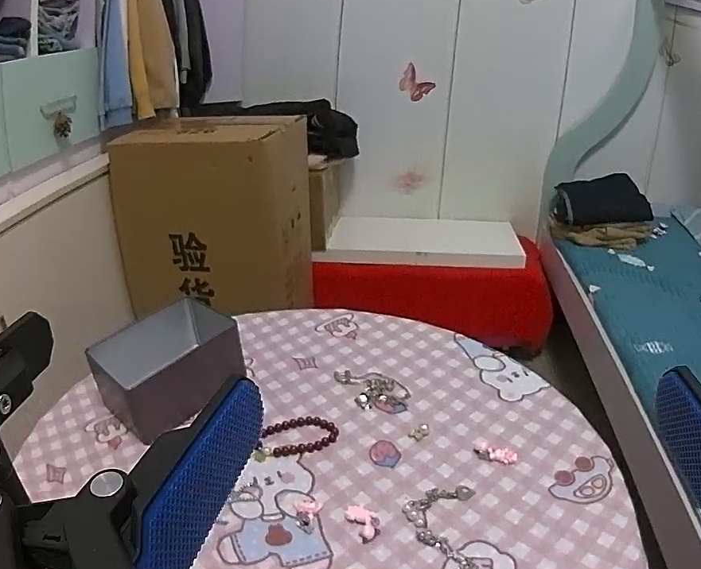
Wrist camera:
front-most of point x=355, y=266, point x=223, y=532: Point x=223, y=532.
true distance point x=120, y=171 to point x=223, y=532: 0.97 m.
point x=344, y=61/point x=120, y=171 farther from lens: Point x=344, y=61.
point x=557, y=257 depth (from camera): 1.47 m.
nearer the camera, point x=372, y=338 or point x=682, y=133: Point x=372, y=338.
